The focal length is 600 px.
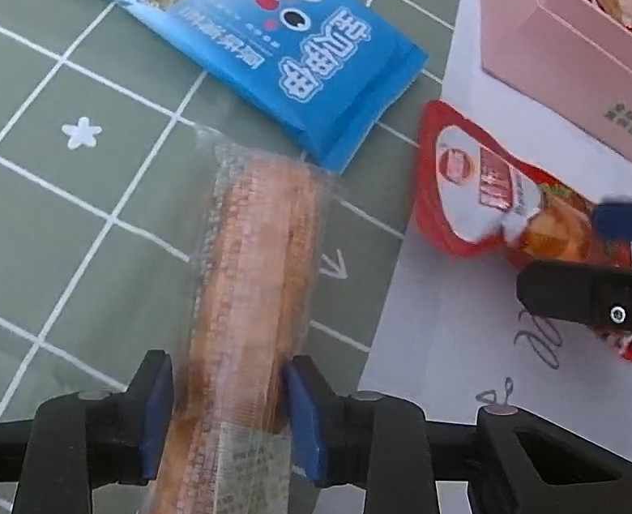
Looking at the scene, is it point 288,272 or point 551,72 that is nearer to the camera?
point 288,272

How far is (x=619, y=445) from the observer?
0.246 m

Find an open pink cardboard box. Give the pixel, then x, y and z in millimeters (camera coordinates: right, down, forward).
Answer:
(620, 70), at (166, -95, 286)

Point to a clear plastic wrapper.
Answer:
[255,306]

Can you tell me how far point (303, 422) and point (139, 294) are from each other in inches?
3.56

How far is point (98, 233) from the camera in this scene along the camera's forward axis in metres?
0.190

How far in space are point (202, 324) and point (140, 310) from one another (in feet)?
0.153

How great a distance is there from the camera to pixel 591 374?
25.4 centimetres

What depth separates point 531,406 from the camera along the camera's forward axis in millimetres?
233

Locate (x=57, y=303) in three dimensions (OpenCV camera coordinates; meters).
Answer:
(-0.079, 0.015, 0.175)

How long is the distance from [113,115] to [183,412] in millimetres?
122

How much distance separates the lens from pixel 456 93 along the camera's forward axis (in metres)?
0.292

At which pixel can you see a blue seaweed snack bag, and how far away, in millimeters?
(263, 30), 233 millimeters

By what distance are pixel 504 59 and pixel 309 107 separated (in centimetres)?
13.6

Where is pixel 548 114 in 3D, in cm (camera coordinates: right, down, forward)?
(13.4, -7.8, 32.0)

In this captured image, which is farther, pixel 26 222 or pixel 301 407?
pixel 26 222

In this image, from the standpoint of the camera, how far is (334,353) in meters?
0.207

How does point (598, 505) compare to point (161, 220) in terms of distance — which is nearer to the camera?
point (598, 505)

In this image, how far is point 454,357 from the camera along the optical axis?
8.96 inches

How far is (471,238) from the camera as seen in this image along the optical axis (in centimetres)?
22.0
